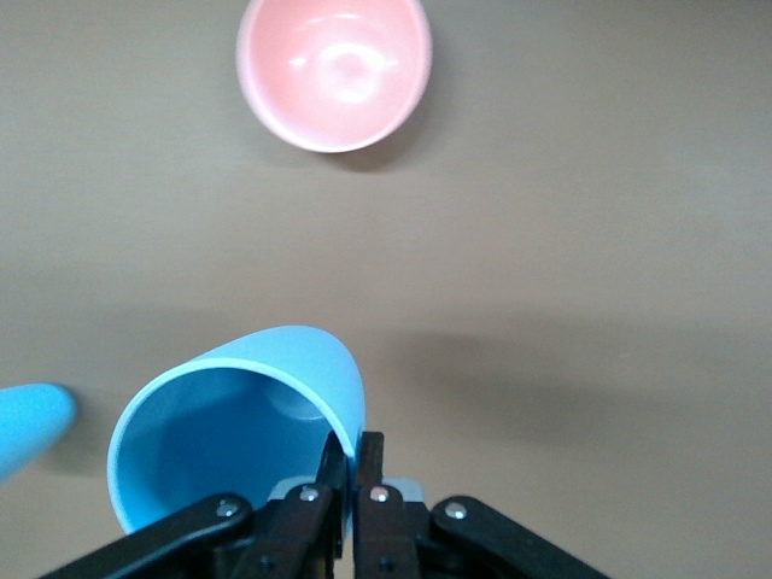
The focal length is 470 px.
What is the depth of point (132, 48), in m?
0.39
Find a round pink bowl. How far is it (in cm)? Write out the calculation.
Pixel: (333, 71)
Edges: (239, 76), (427, 76)
Apparent size = 427 - 239 = 188 px
Physical size ≈ 13.7 cm
Distance = focal length * physical size / apparent size = 470 * 13.7 / 188 = 34.2 cm
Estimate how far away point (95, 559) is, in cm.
9.3
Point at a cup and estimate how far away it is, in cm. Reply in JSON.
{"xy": [237, 421], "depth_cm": 23.2}
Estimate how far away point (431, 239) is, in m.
0.40
